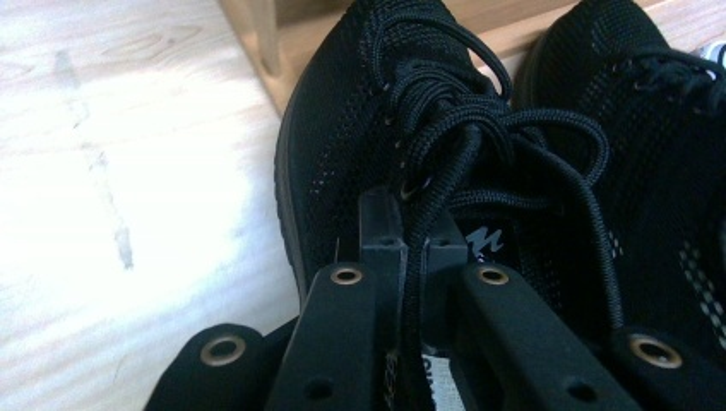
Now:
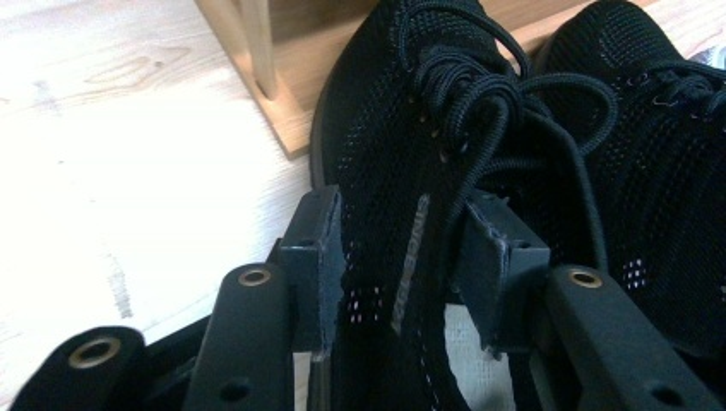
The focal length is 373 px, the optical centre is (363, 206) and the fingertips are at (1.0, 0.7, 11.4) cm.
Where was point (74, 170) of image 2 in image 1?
[88, 134]
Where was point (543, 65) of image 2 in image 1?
[538, 58]
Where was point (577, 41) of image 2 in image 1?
[571, 33]
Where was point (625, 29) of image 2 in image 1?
[617, 21]
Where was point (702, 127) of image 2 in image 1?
[677, 108]
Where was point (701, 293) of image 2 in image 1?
[663, 261]
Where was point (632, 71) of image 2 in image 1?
[618, 58]
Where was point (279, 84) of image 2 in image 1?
[283, 64]
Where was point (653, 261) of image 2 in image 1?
[621, 232]
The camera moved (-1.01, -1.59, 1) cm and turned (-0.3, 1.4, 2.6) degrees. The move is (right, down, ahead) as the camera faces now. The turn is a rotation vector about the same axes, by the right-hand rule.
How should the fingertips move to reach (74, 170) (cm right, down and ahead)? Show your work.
Match in image 1: (88, 134)
Lens distortion: small
With the camera's turn undone = (88, 134) rotated by (0.3, -1.4, -2.6) degrees = (70, 144)
Shift in y = 144 - 170 = -26 px
Pixels from centre = 144 - 206 = -62 px
Depth = (focal length * move down - pixels from centre * move ahead) / shift = (373 * (-1.59) - (-62) * 1) / (-26) = (-593.07 - (-62)) / (-26) = -531.07 / (-26) = 20.4 cm
Right of the camera ~ -16.0 cm
Down from the camera ~ -2.0 cm
From the fingertips = (right, down, depth) - fingertips = (-16.0, -2.0, 20.4) - (1.0, 0.7, 11.4) = (-17.0, -2.7, 9.0) cm
Is that point where the fingertips would close? no
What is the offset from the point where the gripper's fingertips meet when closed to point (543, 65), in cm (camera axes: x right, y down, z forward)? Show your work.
Match in image 1: (538, 58)
Lens distortion: small
With the camera's turn undone = (538, 58) rotated by (0.3, -1.4, -2.6) degrees = (521, 50)
Shift in x = 521 - 543 = -22 px
Pixels from centre = 521 - 363 = 158 px
Depth = (focal length * move right - pixels from centre * move ahead) / shift = (373 * (-1.01) - 158 * 1) / (-22) = (-376.73 - 158) / (-22) = -534.73 / (-22) = 24.3 cm
Right of the camera ~ 11.9 cm
Down from the camera ~ -9.2 cm
From the fingertips = (right, down, depth) - fingertips = (11.9, -9.2, 24.3) - (1.0, 0.7, 11.4) = (10.9, -9.9, 12.9) cm
Is that point where the fingertips would close? no
